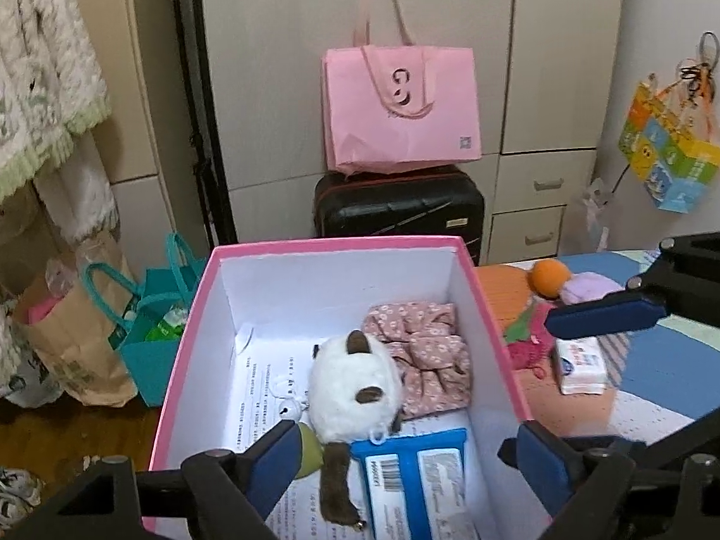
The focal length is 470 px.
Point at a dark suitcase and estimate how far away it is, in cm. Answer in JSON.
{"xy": [436, 200], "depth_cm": 94.7}
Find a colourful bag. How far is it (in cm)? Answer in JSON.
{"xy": [671, 137], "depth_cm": 84.4}
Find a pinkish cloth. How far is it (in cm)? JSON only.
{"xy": [418, 335], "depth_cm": 37.2}
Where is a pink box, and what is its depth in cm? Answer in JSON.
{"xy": [267, 301], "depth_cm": 39.7}
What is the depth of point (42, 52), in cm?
58.9
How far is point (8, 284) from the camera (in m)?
0.942
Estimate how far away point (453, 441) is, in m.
0.332
